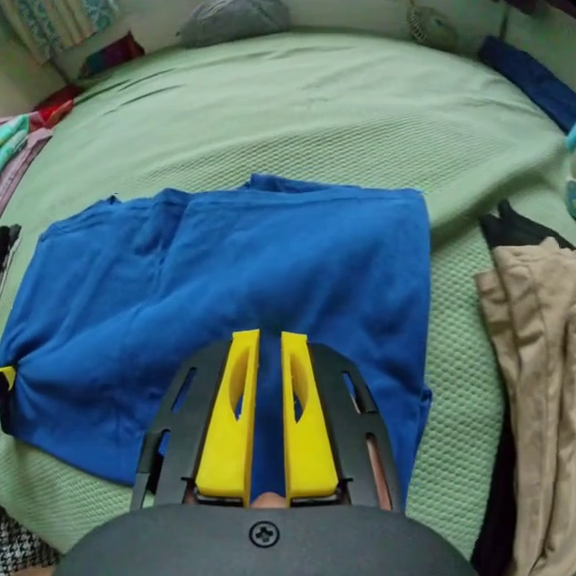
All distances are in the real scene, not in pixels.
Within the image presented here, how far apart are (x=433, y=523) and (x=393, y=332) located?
0.158 meters

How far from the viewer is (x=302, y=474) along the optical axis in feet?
0.178

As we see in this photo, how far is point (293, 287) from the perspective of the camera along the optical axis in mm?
183

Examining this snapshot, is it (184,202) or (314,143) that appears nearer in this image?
(184,202)

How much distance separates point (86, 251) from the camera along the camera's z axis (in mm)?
241

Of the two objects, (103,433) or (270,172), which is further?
(270,172)

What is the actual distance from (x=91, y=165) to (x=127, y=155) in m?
0.091

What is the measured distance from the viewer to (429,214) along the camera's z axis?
0.212 meters

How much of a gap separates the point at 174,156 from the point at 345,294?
0.291 meters

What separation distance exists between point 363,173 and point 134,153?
33.4 cm

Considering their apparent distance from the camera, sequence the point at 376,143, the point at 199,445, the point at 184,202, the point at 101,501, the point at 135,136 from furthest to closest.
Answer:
1. the point at 135,136
2. the point at 376,143
3. the point at 184,202
4. the point at 101,501
5. the point at 199,445

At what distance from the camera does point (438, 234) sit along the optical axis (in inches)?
8.24

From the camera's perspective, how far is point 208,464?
55 mm

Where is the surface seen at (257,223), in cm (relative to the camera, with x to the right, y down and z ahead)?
(-2.7, -5.9, 22.5)

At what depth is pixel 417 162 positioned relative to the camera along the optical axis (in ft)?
0.883

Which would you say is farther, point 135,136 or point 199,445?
point 135,136

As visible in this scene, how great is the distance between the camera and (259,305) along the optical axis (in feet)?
0.589

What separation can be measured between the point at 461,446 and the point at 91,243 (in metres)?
0.423

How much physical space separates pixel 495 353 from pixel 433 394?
7.1cm

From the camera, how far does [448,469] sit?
13.6 centimetres

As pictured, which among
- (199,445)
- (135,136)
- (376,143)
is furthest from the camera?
(135,136)

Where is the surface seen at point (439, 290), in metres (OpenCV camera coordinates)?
(0.130, -0.003, 0.195)

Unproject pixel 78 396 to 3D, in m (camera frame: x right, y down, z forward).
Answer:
(-0.197, 0.091, 0.167)
